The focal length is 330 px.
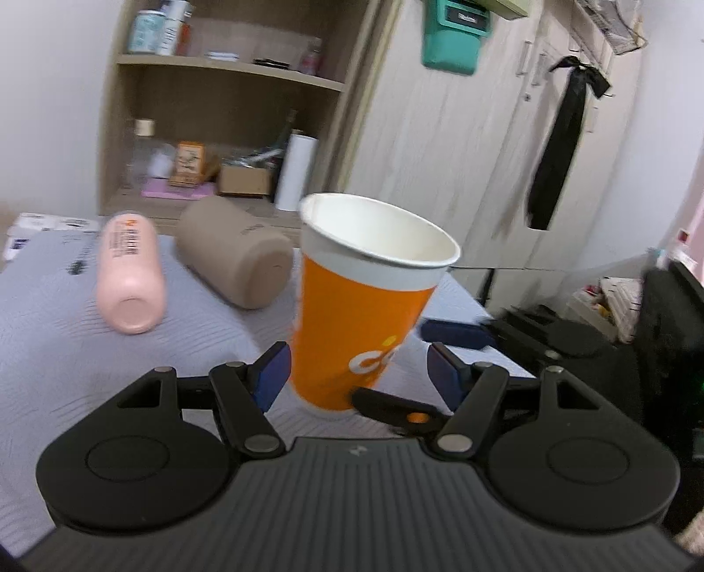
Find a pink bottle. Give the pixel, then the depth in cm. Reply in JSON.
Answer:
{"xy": [130, 277], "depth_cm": 19.5}

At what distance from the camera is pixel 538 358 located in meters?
0.168

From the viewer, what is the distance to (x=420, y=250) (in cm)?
19.6

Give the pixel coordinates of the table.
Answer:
[52,352]

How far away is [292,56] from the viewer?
740mm

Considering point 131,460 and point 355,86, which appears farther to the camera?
point 355,86

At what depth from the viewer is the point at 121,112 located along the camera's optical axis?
0.502m

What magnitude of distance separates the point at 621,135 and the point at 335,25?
3.859ft

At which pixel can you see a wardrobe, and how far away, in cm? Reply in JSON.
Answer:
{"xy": [506, 132], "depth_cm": 70.8}

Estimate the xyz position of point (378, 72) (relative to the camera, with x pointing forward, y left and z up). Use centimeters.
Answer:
(54.0, -4.2, 37.8)

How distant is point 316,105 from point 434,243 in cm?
65.9

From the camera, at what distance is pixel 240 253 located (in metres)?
0.256

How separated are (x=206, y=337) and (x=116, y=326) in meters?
0.076

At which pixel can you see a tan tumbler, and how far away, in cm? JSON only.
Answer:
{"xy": [237, 250], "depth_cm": 25.6}

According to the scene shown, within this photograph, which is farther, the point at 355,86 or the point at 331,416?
the point at 355,86

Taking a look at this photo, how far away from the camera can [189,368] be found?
0.212m

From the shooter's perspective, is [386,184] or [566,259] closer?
[386,184]

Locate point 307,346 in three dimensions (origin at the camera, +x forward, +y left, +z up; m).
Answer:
(0.186, 0.028, -0.043)

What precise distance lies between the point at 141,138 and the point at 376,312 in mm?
753

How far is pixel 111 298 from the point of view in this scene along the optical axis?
187 millimetres

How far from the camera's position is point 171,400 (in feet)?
0.237
